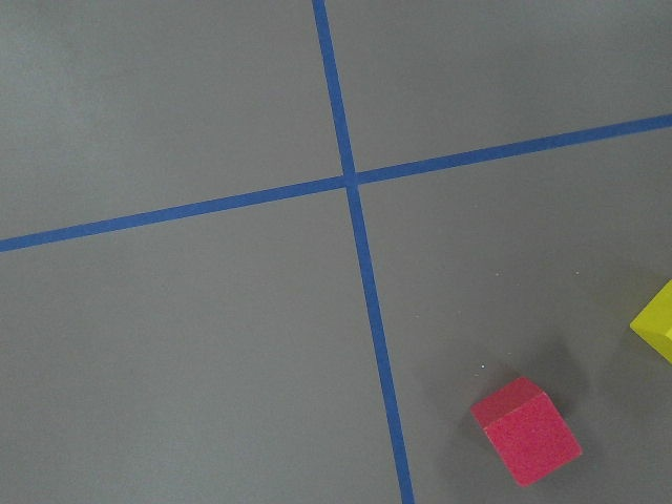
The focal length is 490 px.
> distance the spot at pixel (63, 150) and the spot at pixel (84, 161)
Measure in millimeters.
Approx. 21 millimeters
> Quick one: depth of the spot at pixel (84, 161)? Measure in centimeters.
Approx. 41.3 centimeters
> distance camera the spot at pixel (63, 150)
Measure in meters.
Approx. 0.414 meters
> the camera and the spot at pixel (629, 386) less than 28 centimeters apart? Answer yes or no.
No
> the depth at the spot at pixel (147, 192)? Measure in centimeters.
Approx. 40.9 centimeters
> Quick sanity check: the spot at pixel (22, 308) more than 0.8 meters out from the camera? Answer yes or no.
No
